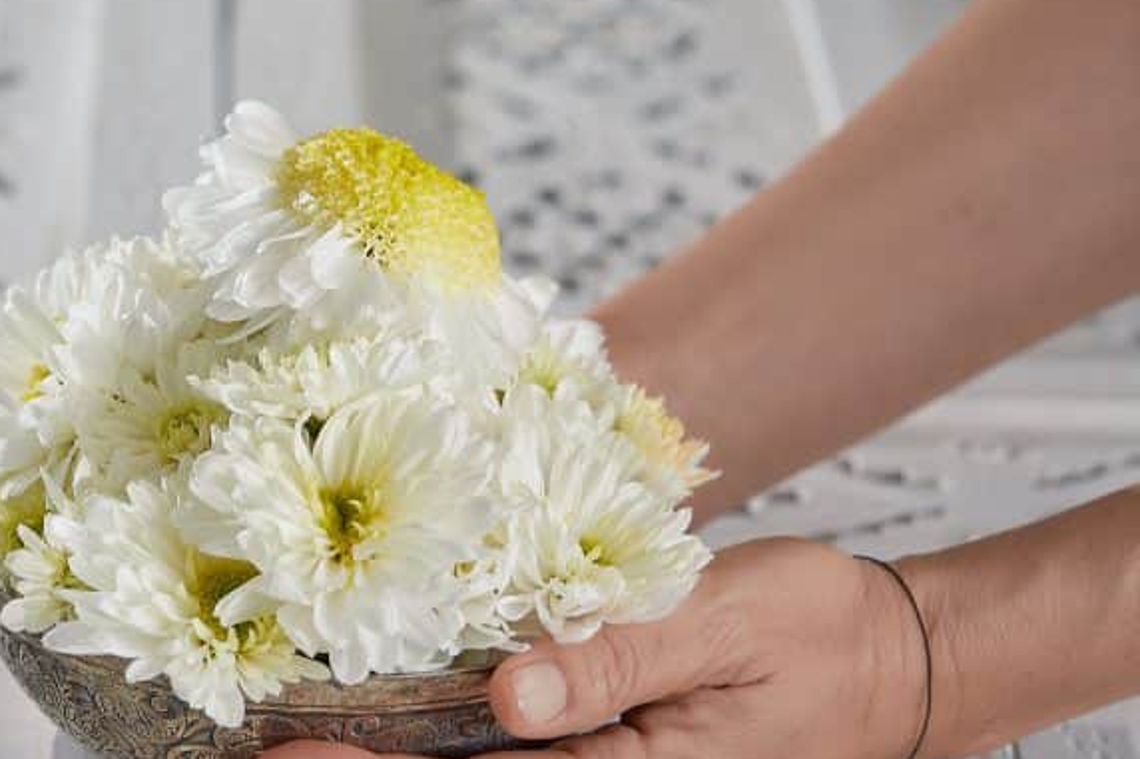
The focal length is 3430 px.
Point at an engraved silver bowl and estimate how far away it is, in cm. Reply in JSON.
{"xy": [274, 722], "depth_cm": 81.6}
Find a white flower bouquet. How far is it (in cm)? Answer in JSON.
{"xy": [303, 439], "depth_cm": 76.8}
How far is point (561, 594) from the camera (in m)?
0.785
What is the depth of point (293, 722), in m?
0.815
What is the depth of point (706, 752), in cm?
85.0
